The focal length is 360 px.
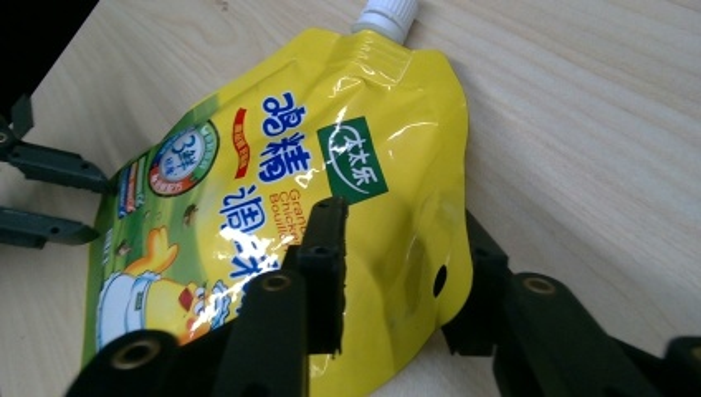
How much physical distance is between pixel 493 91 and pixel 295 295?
10.6 centimetres

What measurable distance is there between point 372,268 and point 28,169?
180 mm

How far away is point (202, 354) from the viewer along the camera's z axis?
6.4 centimetres

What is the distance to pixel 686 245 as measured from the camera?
0.314ft

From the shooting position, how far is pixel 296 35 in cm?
18.7

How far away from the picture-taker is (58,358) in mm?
210

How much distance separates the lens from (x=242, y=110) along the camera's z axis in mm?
168

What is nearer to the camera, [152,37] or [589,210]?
[589,210]

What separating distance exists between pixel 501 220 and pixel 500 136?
0.030 m

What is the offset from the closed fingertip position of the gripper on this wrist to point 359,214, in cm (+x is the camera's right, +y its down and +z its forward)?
(-0.5, -0.1, 1.4)

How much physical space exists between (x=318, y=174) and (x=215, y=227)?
48 mm

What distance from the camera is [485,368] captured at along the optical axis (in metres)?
0.110

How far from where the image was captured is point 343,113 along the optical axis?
0.140m

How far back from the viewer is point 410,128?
0.423ft

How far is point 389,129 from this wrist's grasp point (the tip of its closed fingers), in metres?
0.037

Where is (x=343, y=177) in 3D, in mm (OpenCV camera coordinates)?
(-3, -7, 131)

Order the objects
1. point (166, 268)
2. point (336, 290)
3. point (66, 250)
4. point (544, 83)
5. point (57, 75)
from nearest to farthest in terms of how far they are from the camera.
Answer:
point (336, 290) < point (544, 83) < point (166, 268) < point (66, 250) < point (57, 75)

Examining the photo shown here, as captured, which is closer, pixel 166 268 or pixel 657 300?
pixel 657 300

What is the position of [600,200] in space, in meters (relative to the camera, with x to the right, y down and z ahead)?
(0.075, 0.001, 0.107)

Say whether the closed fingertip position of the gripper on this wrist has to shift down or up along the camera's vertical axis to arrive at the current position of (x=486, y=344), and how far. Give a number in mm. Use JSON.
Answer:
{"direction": "down", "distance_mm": 25}

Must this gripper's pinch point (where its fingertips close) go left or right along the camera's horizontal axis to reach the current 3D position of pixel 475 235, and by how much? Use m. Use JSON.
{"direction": "right", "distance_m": 0.018}

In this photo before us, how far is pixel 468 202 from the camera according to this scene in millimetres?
125

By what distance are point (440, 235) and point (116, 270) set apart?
0.155 metres

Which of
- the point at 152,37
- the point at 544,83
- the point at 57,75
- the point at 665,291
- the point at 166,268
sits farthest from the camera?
the point at 57,75

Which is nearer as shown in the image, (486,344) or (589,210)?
(486,344)

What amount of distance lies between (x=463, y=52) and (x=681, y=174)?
81 millimetres

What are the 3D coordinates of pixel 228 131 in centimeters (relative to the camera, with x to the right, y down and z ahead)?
(-5.6, -3.1, 16.6)
